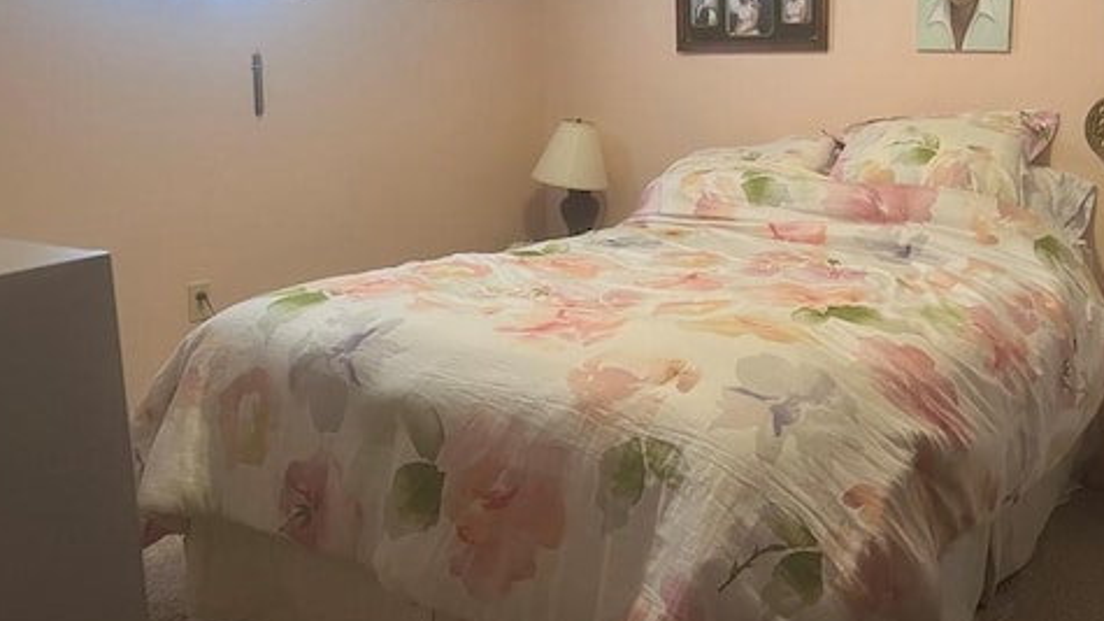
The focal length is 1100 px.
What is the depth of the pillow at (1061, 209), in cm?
302.3
